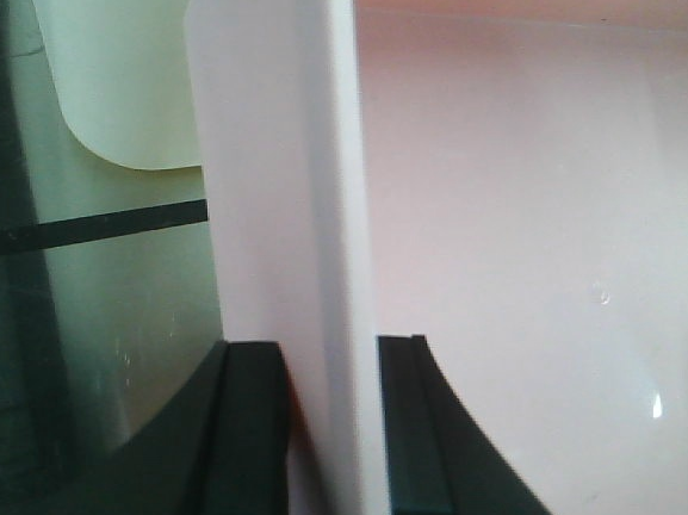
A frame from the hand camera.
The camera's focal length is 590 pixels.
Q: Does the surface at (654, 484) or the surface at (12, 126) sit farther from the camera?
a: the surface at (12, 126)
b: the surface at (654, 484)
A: a
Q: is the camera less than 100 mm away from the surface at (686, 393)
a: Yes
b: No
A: b
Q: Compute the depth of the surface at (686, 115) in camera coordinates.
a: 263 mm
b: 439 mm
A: a
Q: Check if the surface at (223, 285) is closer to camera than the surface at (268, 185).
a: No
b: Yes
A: a
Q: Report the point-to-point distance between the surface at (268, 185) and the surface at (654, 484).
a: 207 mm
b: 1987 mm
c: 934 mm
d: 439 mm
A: a
